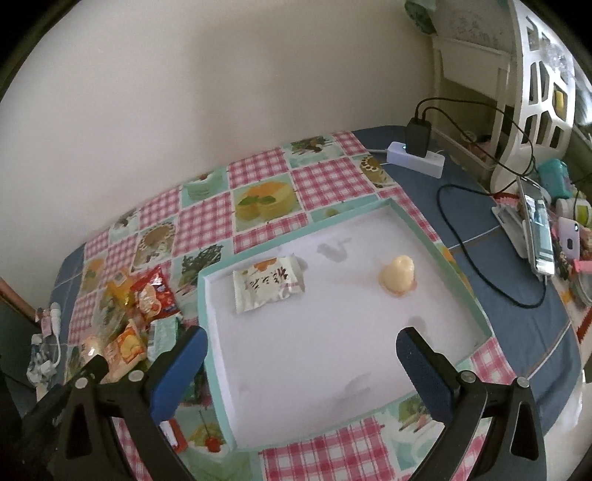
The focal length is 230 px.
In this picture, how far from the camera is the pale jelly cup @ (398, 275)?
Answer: around 22.8 centimetres
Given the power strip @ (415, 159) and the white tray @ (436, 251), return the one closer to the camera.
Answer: the white tray
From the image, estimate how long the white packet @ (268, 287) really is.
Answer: around 8.8 centimetres
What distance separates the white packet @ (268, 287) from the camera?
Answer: around 26.2 centimetres
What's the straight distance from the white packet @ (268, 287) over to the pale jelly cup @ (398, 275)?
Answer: around 14.7 centimetres
